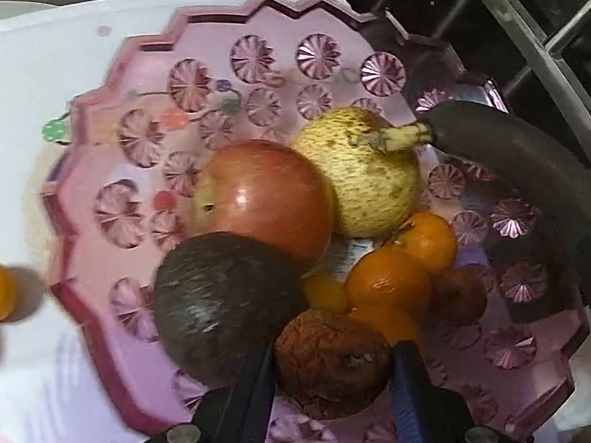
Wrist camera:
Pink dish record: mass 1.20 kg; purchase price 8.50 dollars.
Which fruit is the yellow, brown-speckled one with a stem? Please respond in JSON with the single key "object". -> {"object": "pear"}
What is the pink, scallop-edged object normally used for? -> Holding or serving food
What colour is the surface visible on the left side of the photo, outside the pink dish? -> Mostly white
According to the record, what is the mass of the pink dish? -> 1.20 kg
Which is the more distant of the apple at (x=265, y=202) and the pear at (x=362, y=173)? -> pear
